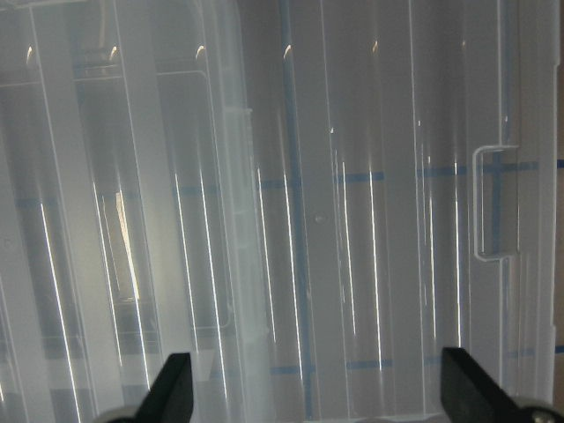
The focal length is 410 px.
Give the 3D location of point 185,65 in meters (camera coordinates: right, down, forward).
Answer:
(-0.110, -0.164, 0.460)

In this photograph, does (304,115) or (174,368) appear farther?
(304,115)

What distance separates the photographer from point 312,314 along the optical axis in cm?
51.0

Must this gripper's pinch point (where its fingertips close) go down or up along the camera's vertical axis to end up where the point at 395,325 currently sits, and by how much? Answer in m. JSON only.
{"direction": "down", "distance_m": 0.085}

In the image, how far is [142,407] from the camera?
0.366ft

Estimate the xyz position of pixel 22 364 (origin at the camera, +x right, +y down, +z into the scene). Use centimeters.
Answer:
(-33.2, 19.4, 51.7)

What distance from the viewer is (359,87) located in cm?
46.7

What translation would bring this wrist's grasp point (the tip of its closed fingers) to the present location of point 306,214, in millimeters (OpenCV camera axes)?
(15, -54, 330)

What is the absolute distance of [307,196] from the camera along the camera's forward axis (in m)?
0.486

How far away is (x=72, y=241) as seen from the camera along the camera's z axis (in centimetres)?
49.3

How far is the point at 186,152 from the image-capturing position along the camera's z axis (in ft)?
1.564

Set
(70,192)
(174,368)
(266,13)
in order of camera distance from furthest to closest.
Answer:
(70,192)
(266,13)
(174,368)

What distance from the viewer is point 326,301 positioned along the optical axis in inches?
20.00

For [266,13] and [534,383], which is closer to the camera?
[266,13]

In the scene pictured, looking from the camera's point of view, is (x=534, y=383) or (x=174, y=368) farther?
(x=534, y=383)

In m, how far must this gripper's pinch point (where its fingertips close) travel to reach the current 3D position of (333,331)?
0.370

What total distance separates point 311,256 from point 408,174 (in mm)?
151

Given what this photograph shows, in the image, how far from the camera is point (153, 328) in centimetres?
51.2

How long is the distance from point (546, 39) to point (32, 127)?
0.595m

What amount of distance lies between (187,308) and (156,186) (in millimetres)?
155

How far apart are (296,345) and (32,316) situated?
331 millimetres

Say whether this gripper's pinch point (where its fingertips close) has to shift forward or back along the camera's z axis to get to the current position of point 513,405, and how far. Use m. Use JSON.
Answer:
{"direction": "back", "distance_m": 0.048}

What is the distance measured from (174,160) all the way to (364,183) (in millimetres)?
224

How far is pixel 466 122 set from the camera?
1.554 ft

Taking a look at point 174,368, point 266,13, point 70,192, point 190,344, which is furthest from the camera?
point 190,344

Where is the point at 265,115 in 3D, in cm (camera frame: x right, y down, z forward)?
(-2.1, -11.0, 47.1)

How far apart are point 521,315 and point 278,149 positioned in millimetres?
367
